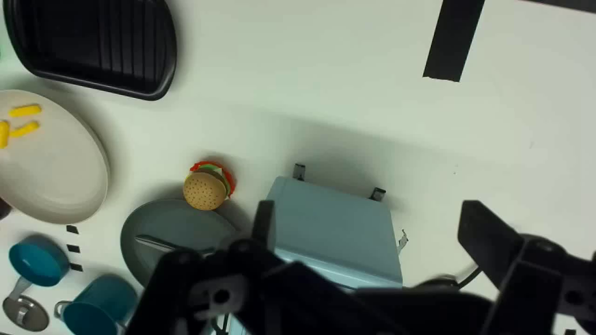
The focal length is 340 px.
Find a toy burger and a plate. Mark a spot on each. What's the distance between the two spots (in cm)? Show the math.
Toy burger: at (210, 185), depth ≈ 52.8 cm
Plate: at (52, 159), depth ≈ 61.1 cm
Offset across the image ≈ 30.5 cm
Depth offset = 61.1 − 52.8 = 8.3 cm
Distance = √(offset across the image² + depth offset²) = √(30.5² + 8.3²) = 31.6 cm
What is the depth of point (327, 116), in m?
0.515
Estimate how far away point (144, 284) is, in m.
0.672
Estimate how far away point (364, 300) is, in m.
0.088
